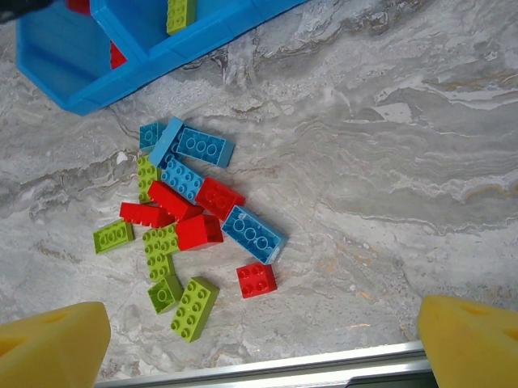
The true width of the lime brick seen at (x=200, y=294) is 3.5 cm.
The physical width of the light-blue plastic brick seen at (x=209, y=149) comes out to 2.9 cm.
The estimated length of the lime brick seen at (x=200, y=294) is 6.6 cm.
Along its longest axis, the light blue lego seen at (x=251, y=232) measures 6.7 cm.
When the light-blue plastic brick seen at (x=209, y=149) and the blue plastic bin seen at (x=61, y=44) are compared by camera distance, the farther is the blue plastic bin.
